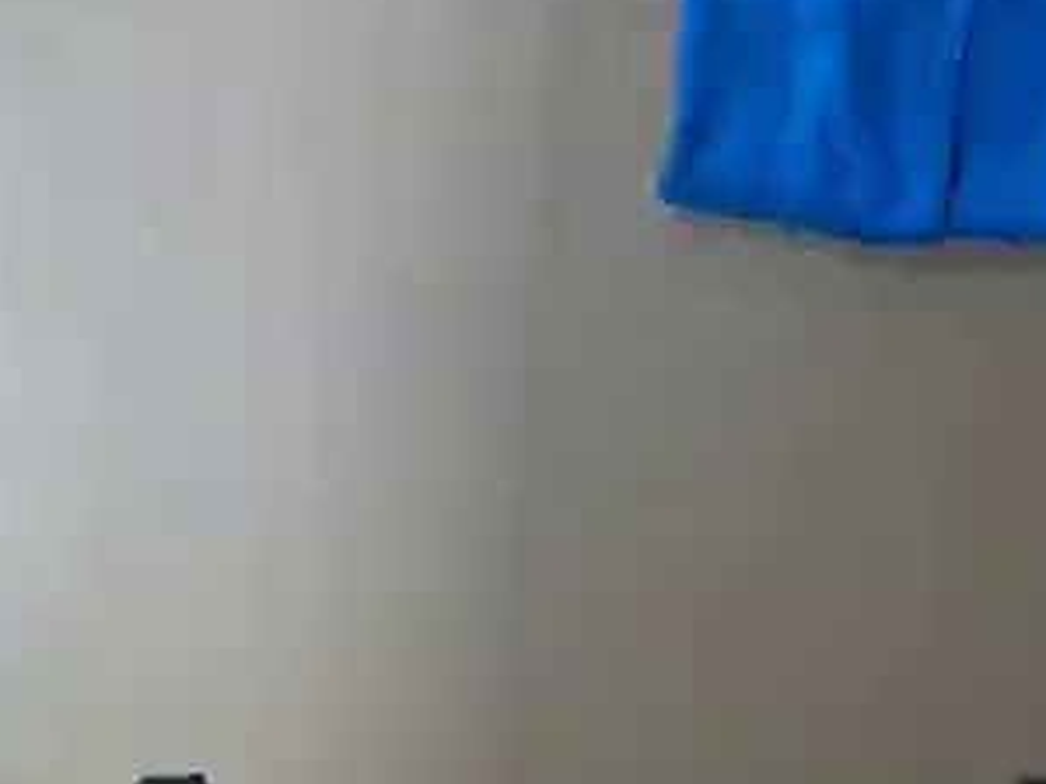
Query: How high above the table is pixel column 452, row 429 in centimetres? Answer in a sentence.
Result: Its height is 0.0 cm.
